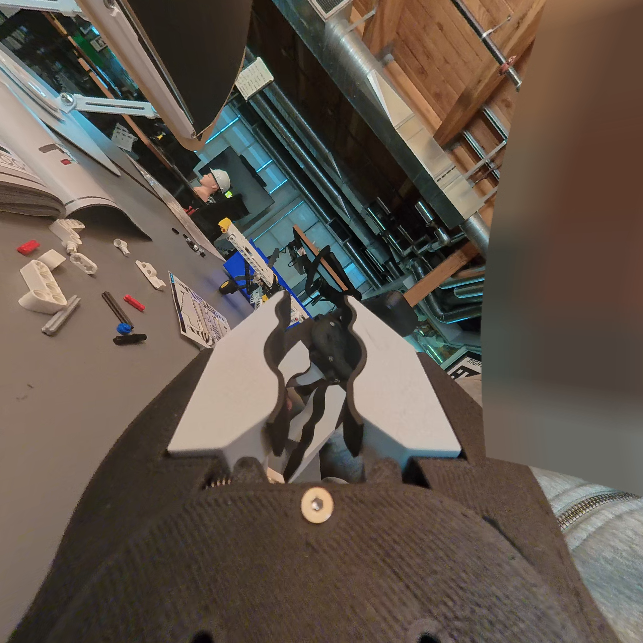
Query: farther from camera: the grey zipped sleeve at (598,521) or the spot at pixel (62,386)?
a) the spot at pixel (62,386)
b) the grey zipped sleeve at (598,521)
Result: b)
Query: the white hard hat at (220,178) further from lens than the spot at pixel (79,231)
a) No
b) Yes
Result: b)
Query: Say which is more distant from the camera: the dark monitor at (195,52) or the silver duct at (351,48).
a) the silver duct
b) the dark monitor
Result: a)
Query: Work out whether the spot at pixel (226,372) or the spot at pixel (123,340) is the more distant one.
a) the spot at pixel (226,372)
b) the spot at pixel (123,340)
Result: b)
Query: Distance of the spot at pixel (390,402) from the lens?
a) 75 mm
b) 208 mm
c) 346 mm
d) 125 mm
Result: a)
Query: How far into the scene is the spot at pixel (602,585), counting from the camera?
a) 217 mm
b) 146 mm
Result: b)
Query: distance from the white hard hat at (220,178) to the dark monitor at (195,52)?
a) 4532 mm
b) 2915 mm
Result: b)
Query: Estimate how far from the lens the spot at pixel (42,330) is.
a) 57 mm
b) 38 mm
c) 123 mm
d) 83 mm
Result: c)
